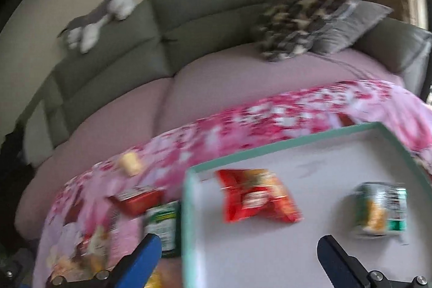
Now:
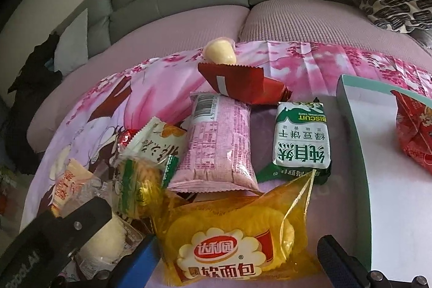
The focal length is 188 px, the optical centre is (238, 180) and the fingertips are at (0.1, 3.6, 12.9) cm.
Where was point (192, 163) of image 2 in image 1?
[110, 258]
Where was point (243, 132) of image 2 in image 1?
[133, 234]
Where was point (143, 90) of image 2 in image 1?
[91, 200]
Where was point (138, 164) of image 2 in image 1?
[91, 260]
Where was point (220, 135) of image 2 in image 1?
[119, 241]
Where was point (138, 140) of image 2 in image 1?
[92, 243]
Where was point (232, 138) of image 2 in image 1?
[124, 242]
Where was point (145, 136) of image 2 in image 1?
[95, 240]
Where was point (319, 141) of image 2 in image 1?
[166, 233]
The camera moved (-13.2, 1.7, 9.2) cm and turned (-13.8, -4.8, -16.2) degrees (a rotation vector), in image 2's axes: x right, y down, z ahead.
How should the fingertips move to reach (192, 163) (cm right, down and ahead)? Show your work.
Match in image 1: (110, 258)
Lens distortion: too large to triangulate
Depth ≈ 12.2 cm
Right of the camera = (x − centre x) × depth / focal length = (192 − 238) × 12.2 / 188 = -3.0 cm
Down from the camera = (y − centre y) × depth / focal length = (163 − 180) × 12.2 / 188 = -1.1 cm
From the fingertips = (right, down, depth) − fingertips = (-3.0, -1.1, 12.2) − (0.1, 3.6, 12.9) = (-3.1, -4.7, -0.7) cm
Between the fingers? no
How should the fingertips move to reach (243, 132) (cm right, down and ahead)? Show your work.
Match in image 1: (133, 234)
Lens distortion: too large to triangulate
Depth ≈ 13.8 cm
Right of the camera = (x − centre x) × depth / focal length = (243 − 238) × 13.8 / 188 = 0.4 cm
Down from the camera = (y − centre y) × depth / focal length = (132 − 180) × 13.8 / 188 = -3.5 cm
From the fingertips = (right, down, depth) − fingertips = (0.4, -3.5, 13.8) − (0.1, 3.6, 12.9) = (0.3, -7.1, 0.9) cm
Between the fingers? no
